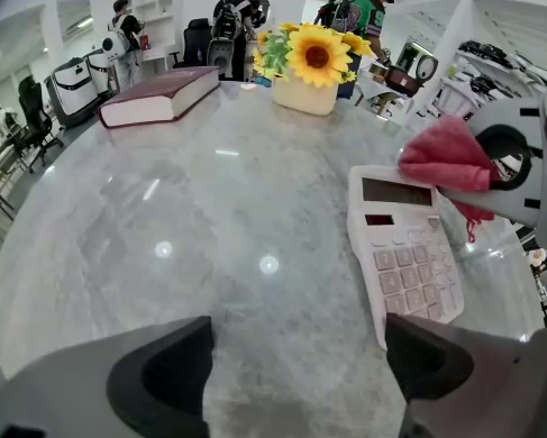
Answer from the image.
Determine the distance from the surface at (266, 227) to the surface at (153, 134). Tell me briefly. 0.233 meters
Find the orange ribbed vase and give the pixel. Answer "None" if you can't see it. None
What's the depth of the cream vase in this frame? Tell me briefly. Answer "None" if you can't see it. Looks like 0.278 meters.
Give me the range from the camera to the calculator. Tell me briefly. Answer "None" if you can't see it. It's about 0.109 meters away.
